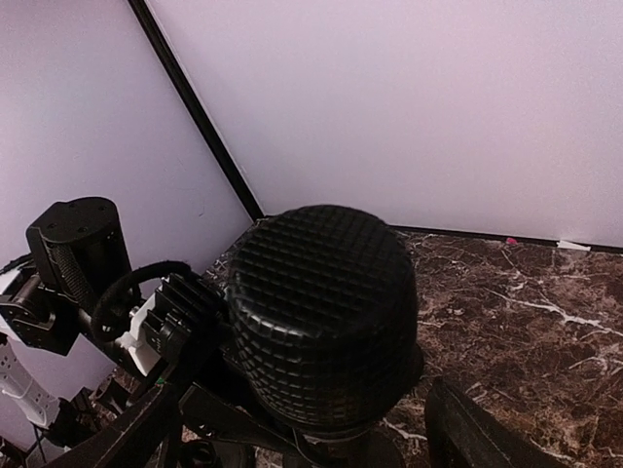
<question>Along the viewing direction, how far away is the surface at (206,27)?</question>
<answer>64.2 centimeters, roughly.</answer>
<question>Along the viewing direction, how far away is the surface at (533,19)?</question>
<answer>29.9 centimeters, roughly.</answer>
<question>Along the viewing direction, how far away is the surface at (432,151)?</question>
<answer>54.6 centimeters, roughly.</answer>
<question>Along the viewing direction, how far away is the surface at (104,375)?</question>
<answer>72.6 centimeters, roughly.</answer>
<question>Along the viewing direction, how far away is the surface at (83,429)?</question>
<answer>49.6 centimeters, roughly.</answer>
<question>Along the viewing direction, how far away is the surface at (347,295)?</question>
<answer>6.1 centimeters, roughly.</answer>
